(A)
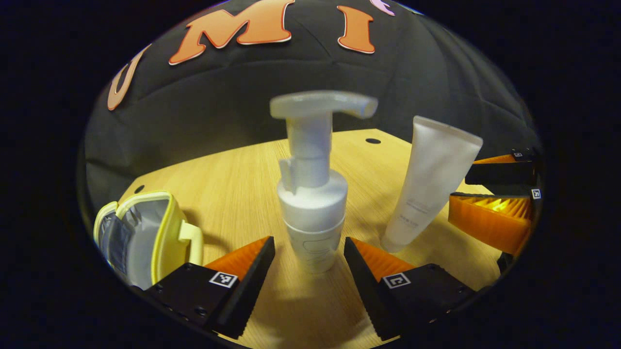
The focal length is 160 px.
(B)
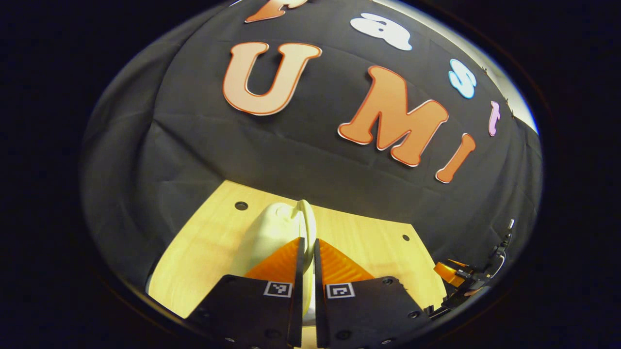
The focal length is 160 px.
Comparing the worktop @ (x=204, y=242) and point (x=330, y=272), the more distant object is the worktop @ (x=204, y=242).
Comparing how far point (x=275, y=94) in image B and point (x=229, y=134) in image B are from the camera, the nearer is point (x=275, y=94) in image B.
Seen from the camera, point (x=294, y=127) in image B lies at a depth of 47.1cm.
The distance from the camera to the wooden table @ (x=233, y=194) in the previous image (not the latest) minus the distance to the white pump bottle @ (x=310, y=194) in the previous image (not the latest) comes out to 20.4cm.
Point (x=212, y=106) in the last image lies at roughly 41.4cm from the camera.
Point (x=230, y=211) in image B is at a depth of 57.3cm.
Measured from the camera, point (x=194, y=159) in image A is 46.0cm away.
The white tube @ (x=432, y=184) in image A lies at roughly 10.6cm from the camera.
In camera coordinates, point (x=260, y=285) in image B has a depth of 6.3cm.
